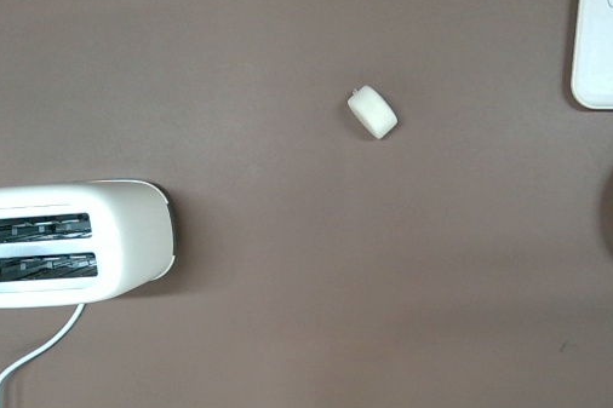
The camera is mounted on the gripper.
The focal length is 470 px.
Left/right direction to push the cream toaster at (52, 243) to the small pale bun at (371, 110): right.
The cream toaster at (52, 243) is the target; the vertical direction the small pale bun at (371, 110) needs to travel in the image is down.
